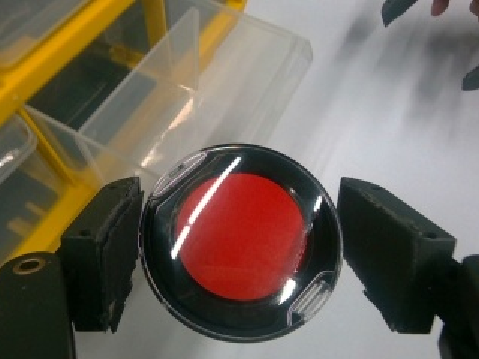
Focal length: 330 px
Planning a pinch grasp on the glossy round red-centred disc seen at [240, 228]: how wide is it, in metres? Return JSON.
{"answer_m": 0.034}
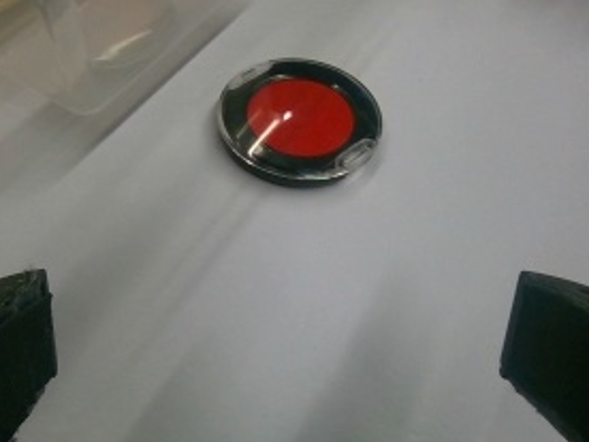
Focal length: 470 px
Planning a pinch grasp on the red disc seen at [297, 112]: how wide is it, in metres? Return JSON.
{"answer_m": 0.041}
